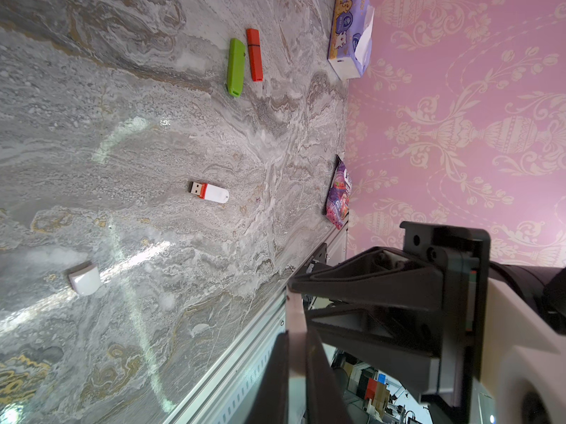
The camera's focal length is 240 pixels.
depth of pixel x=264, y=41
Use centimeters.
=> Approximately 32.7 centimeters.
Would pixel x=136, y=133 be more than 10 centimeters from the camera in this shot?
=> Yes.
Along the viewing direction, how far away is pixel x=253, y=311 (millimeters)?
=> Approximately 415 millimeters.
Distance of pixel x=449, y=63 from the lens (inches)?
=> Approximately 21.6 inches.
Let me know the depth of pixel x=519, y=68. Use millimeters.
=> Approximately 488 millimeters.
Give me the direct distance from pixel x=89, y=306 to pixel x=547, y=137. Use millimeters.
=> Approximately 845 millimeters.
